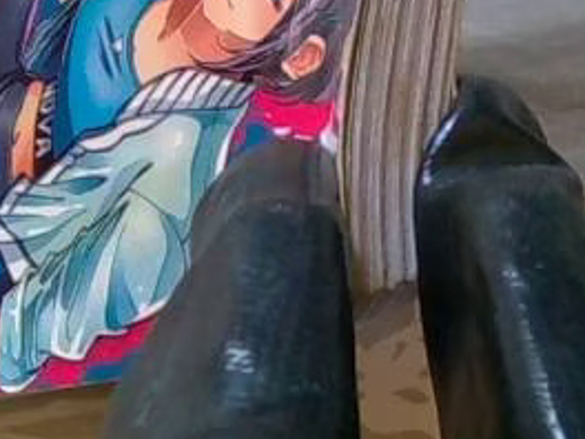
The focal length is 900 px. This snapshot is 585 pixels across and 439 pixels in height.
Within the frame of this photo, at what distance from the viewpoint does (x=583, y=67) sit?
175 mm

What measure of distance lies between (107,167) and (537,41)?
0.090 m

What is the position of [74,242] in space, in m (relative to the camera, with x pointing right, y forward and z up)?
(-0.040, 0.168, -0.004)

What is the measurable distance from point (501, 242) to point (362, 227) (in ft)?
0.067

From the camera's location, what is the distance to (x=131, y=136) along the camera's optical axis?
159mm

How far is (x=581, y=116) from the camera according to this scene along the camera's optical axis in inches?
6.83

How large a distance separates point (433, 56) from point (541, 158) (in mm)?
20

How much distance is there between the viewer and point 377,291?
0.085 m

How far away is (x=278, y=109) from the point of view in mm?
125

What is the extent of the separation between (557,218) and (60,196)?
0.120 meters

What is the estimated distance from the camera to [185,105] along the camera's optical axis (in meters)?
0.149

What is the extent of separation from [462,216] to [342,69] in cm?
3.4

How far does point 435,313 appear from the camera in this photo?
0.249 feet

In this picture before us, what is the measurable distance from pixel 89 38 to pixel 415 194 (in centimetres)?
10.6

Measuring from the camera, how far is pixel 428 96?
0.092 meters

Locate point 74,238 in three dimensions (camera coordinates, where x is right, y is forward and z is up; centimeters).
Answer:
(-4.0, 16.7, -0.3)

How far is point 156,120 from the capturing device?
0.505 ft

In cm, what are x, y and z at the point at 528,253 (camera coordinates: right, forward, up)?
(1.8, 6.7, -0.3)
